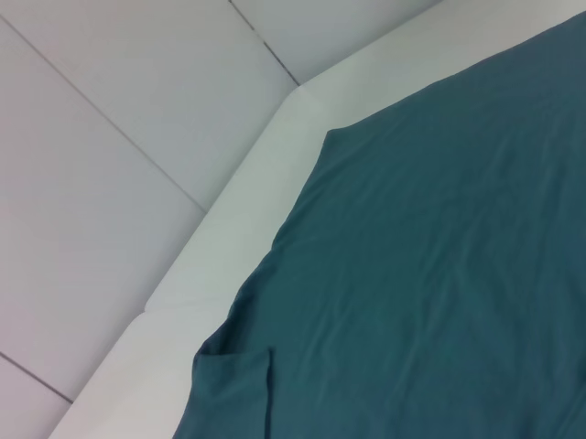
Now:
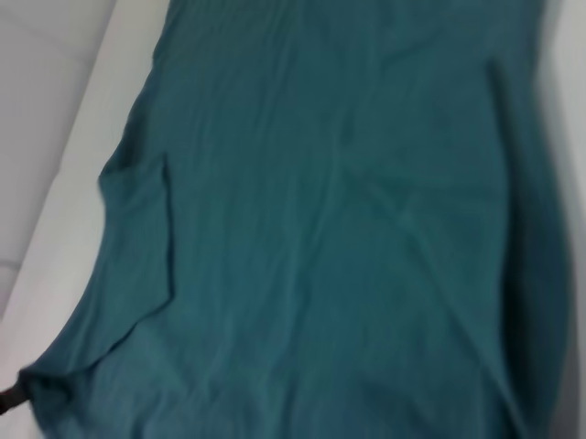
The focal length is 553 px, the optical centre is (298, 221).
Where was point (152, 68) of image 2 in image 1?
[272, 248]
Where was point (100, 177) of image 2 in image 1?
[196, 355]
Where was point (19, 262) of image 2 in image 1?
[72, 398]
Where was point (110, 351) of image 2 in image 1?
out of view
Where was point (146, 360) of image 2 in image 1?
out of view
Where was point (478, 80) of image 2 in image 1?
out of view
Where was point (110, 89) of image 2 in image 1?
[219, 247]
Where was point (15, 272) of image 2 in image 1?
[67, 404]
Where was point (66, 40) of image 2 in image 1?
[188, 187]
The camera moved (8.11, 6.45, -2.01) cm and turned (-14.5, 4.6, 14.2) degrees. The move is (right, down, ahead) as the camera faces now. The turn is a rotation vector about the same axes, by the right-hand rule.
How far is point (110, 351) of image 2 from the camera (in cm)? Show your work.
Same point in image 1: out of view, so can't triangulate
Depth by eye ≈ 47.1 cm
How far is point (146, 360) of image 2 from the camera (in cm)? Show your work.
Same point in image 1: out of view, so can't triangulate
Depth by eye ≈ 41.9 cm
